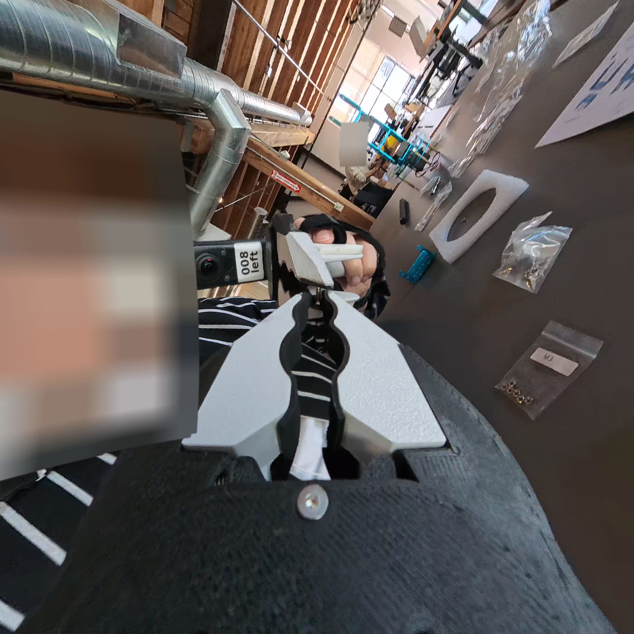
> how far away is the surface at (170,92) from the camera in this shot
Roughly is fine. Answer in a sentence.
In camera coordinates, the surface at (170,92) has a depth of 2.13 metres.
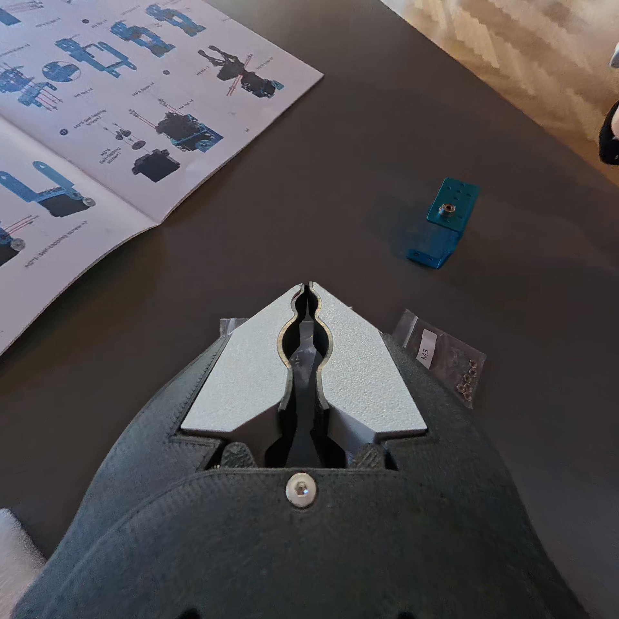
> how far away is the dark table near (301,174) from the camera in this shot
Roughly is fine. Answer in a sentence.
In camera coordinates, the dark table near (301,174) has a depth of 0.20 metres.
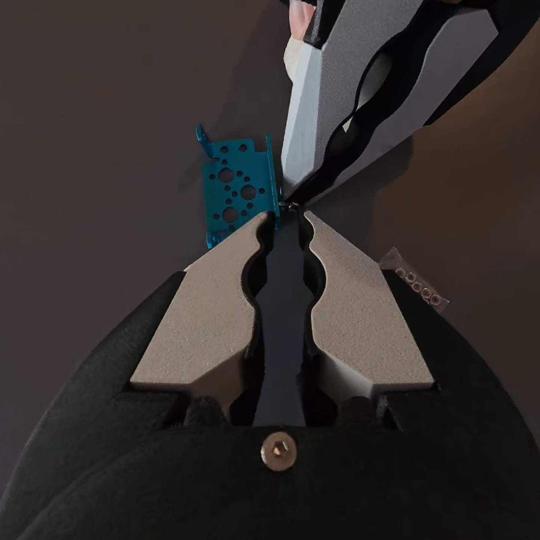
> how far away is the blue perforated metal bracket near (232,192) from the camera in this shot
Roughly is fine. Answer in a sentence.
In camera coordinates, the blue perforated metal bracket near (232,192) has a depth of 0.16 metres.
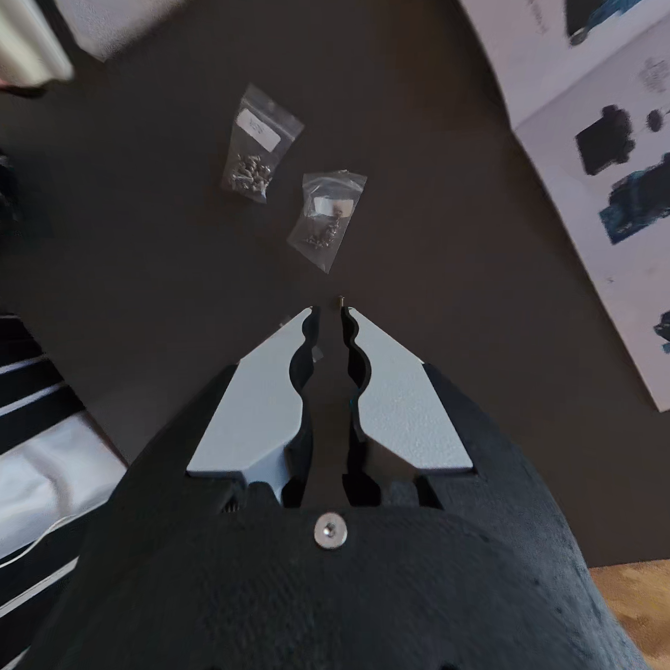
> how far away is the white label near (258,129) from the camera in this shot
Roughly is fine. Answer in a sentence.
In camera coordinates, the white label near (258,129) has a depth of 0.16 metres.
